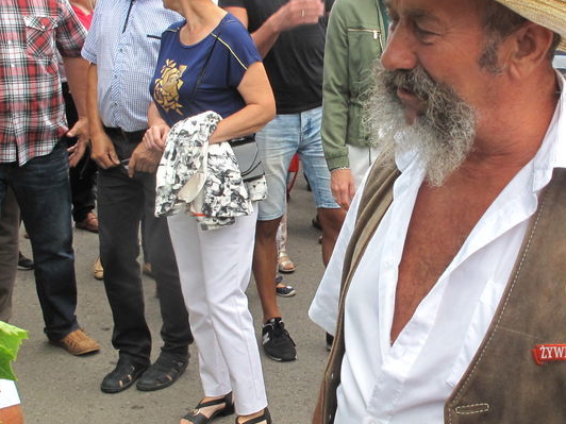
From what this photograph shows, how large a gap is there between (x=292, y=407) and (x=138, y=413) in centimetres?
69

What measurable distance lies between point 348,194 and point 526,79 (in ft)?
10.1

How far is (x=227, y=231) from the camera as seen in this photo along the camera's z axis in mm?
4035

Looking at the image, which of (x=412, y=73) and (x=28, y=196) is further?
(x=28, y=196)

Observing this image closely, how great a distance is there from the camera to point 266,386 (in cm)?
477

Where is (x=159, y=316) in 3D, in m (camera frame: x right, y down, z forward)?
(-0.72, 0.61, 5.93)

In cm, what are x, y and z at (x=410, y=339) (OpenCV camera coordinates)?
(22, 22, 169)

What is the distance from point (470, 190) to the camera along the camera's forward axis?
1.85 metres

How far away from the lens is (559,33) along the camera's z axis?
1.79m

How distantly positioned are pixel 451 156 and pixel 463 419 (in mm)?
485

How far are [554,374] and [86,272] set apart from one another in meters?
5.33

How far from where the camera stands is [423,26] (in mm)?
1868

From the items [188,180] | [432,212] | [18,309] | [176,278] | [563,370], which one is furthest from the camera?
[18,309]

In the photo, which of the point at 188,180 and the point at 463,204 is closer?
the point at 463,204

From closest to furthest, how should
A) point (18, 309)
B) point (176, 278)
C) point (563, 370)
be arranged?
point (563, 370) → point (176, 278) → point (18, 309)

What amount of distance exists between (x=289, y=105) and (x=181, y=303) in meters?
1.25

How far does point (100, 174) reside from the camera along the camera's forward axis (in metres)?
4.96

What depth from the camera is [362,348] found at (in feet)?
5.94

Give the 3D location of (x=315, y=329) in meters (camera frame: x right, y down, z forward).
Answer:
(0.18, 0.66, 5.54)

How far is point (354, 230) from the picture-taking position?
206 cm

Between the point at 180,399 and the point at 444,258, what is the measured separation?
121 inches

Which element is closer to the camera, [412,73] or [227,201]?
[412,73]

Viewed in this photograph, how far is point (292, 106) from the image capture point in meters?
5.34
